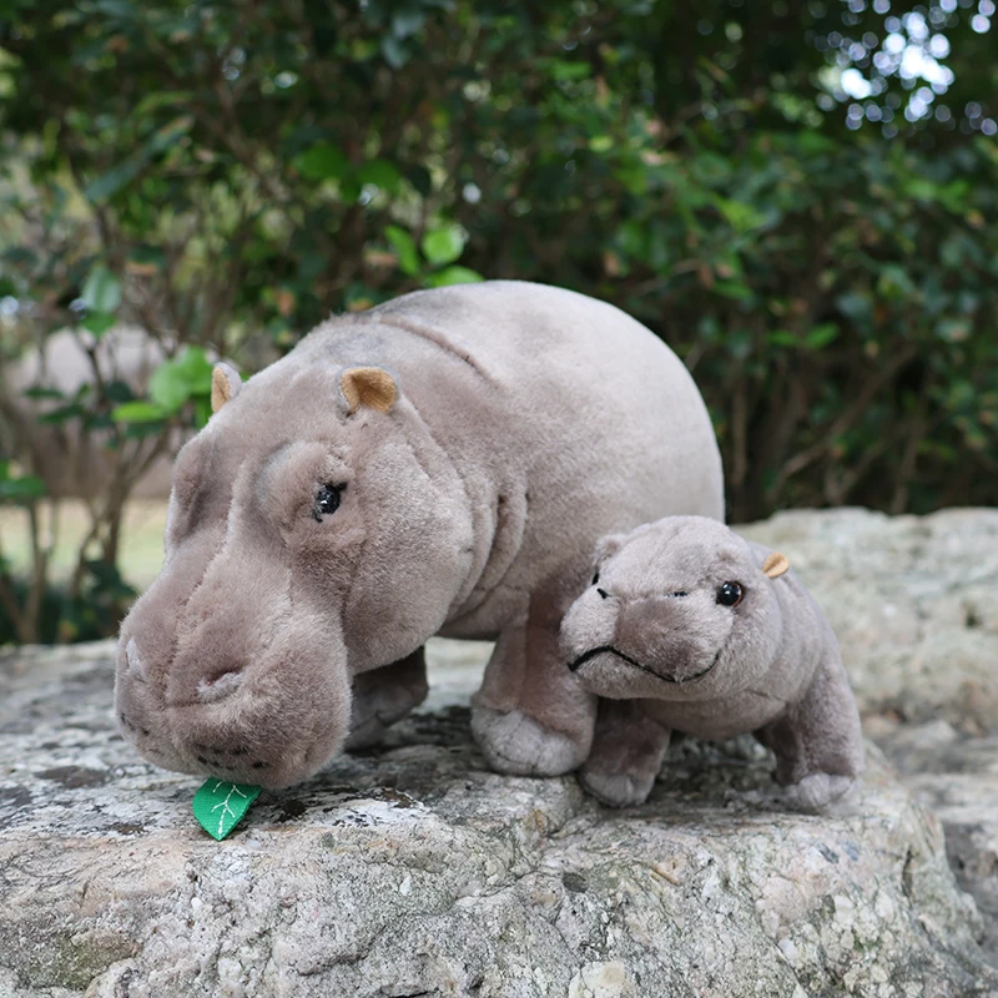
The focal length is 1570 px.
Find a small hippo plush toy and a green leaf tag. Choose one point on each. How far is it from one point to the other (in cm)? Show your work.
Small hippo plush toy: at (709, 661), depth: about 59.2 cm
Green leaf tag: at (222, 805), depth: about 59.2 cm
Gap in the image plane: about 19.1 cm
Depth gap = 59.2 - 59.2 = 0.0 cm
Total distance = sqrt(gap in the image plane^2 + depth gap^2) = sqrt(19.1^2 + 0.0^2) = 19.1 cm
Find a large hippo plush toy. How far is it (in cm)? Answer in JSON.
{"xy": [406, 530], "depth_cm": 59.6}
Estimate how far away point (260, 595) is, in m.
0.58
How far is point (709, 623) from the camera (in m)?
0.59
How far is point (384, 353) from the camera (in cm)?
63.9
